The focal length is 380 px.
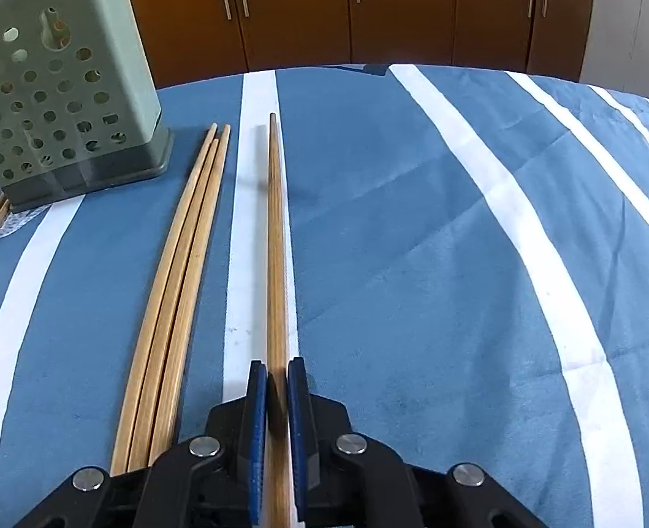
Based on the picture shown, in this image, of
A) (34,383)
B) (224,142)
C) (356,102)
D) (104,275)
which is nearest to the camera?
(34,383)

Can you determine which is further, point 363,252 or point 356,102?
point 356,102

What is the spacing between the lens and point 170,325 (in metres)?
0.139

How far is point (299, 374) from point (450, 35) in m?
1.505

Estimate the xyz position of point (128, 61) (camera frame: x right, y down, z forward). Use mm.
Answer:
(-101, -111, 163)

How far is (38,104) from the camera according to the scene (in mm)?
153

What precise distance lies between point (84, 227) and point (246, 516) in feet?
0.618

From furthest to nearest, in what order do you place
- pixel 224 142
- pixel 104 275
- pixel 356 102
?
pixel 356 102 > pixel 224 142 > pixel 104 275

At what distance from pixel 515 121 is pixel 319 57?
1165mm

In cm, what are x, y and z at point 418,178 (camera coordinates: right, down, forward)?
(5.2, -4.6, 20.0)

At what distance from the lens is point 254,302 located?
15.0 centimetres

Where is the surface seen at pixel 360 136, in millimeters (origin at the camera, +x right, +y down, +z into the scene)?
(24, -80, 229)

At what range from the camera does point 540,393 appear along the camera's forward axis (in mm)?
119

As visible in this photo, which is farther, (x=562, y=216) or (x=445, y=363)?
(x=562, y=216)

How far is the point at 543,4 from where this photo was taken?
108.2 cm

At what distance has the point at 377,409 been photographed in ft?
0.394

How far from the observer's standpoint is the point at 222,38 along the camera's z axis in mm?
1090

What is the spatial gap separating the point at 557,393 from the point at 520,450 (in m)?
0.028

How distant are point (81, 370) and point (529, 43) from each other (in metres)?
1.775

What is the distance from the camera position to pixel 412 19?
1.143 metres

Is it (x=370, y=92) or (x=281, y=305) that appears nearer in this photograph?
(x=281, y=305)

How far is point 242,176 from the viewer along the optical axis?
204 mm

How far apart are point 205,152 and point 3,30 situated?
0.146 metres
